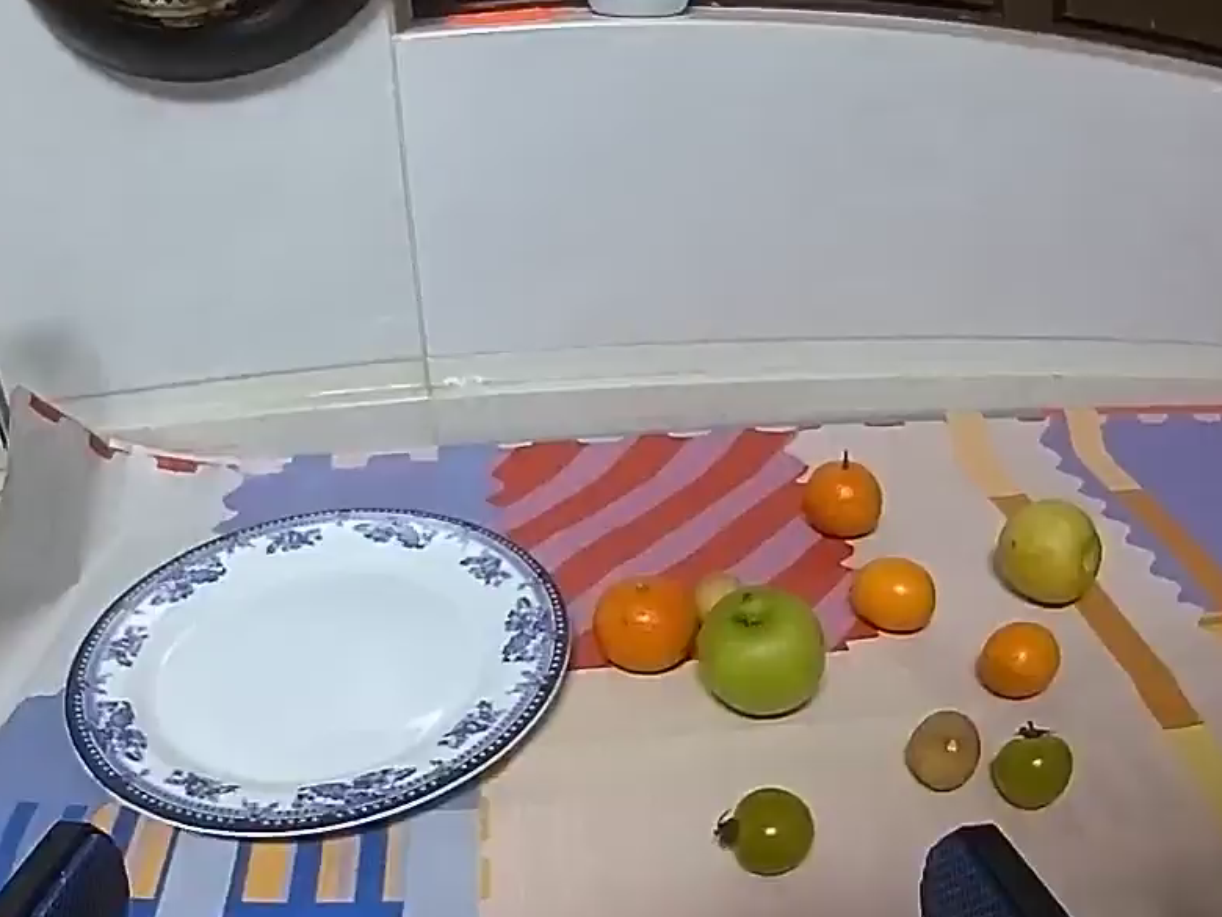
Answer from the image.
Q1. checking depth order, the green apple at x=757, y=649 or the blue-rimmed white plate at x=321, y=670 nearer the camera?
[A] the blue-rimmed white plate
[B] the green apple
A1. [B] the green apple

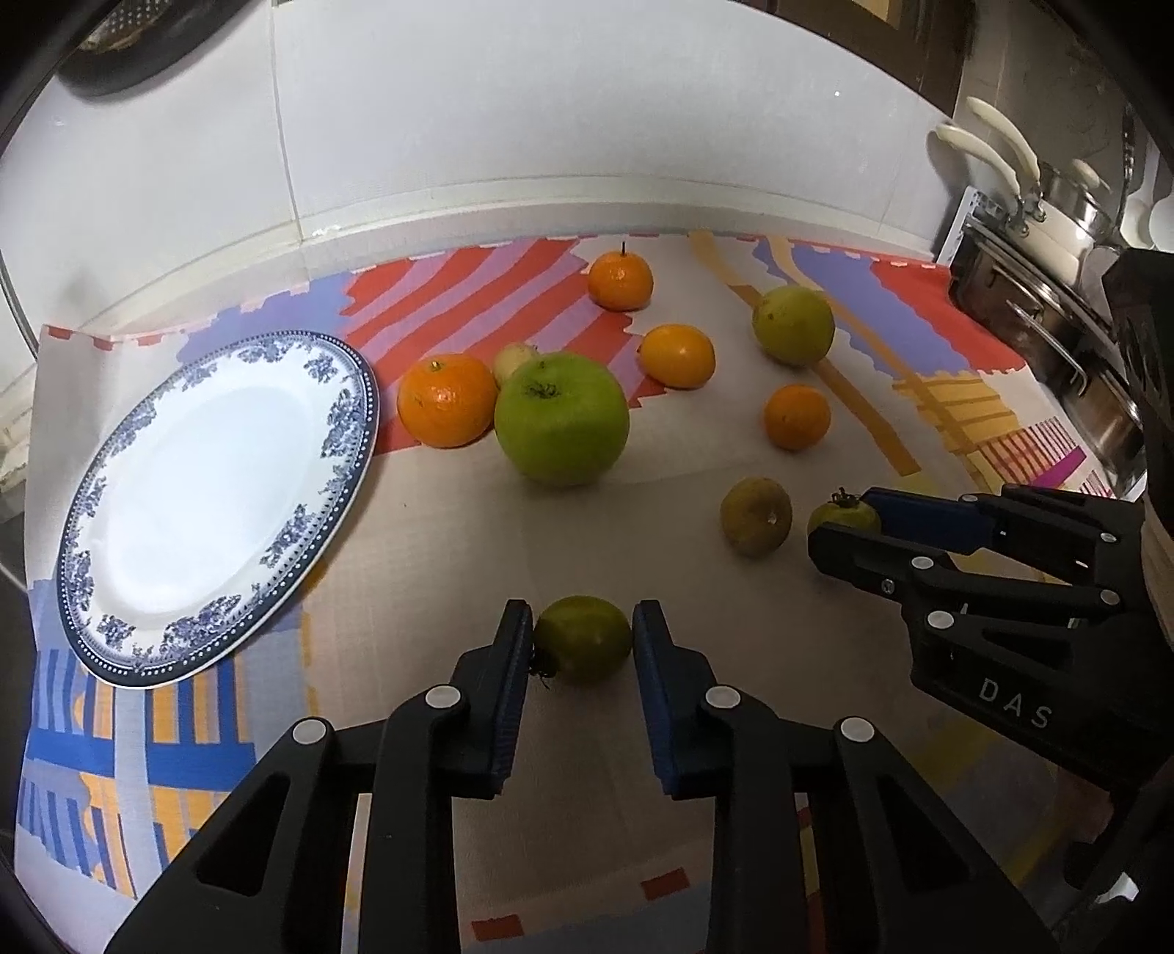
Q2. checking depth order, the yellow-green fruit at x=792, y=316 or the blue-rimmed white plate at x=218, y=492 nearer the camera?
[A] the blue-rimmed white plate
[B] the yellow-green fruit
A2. [A] the blue-rimmed white plate

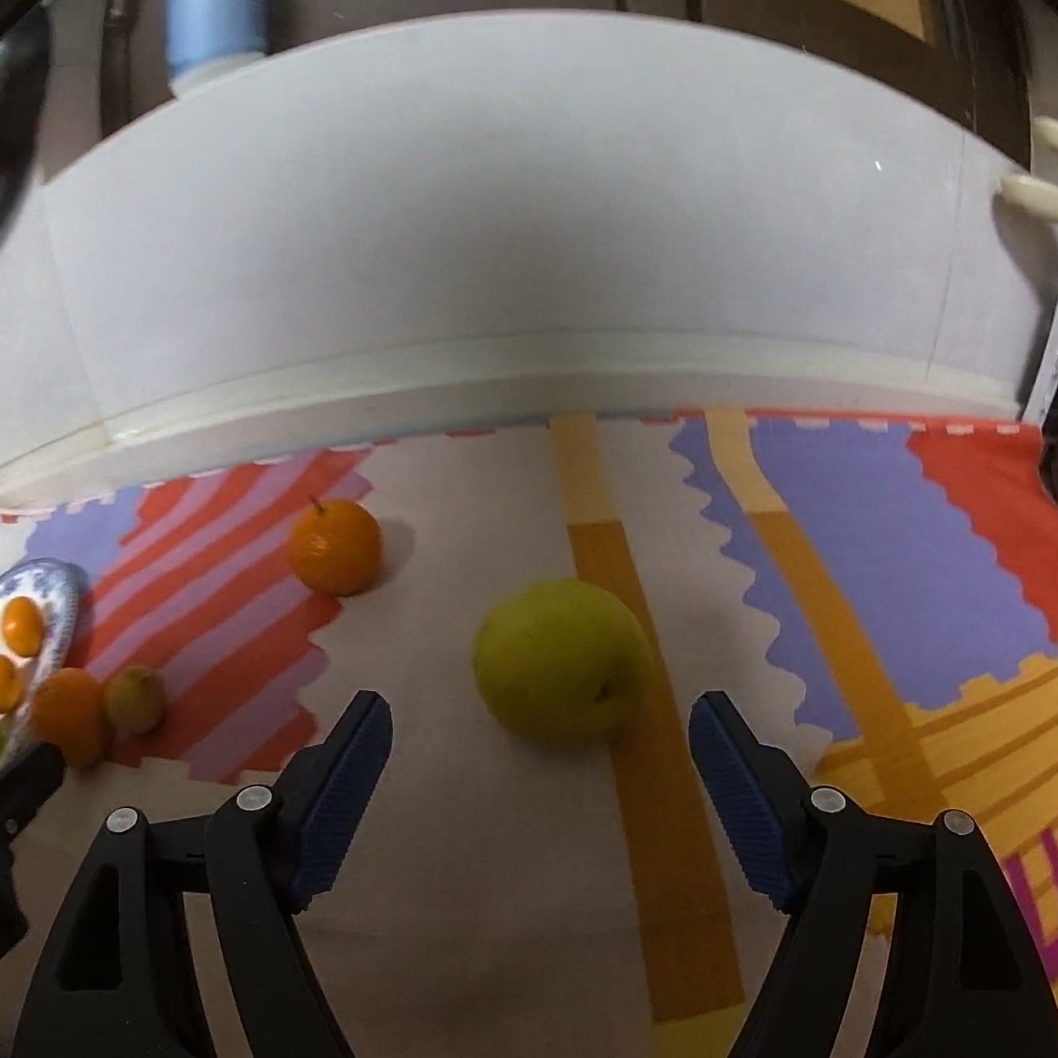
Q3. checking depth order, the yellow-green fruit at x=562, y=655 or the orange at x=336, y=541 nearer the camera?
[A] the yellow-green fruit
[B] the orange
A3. [A] the yellow-green fruit

